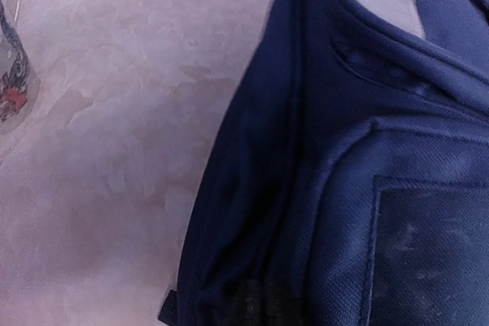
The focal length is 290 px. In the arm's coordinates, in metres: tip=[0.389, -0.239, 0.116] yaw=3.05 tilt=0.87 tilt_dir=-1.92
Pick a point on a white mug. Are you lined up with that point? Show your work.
White mug: pixel (19, 79)
Going straight down, the gripper lands at: (220, 274)
Error right in the image ≈ -0.166 m
Error up in the image ≈ 0.120 m
Image right, in the arm's axes = (cos(yaw), sin(yaw)) = (cos(3.05), sin(3.05)) = (-0.996, 0.091)
Image up, in the arm's axes = (-sin(yaw), cos(yaw)) = (-0.091, -0.996)
Move = error right × image right + error up × image up = -0.166 × (-0.996, 0.091) + 0.120 × (-0.091, -0.996) = (0.154, -0.135) m
New position = tip + move = (0.389, -0.239) + (0.154, -0.135) = (0.543, -0.374) m
Length of the move = √(0.154² + (-0.135)²) = 0.205 m
Lined up (within 0.02 m)? 0.205 ≥ 0.02, so no
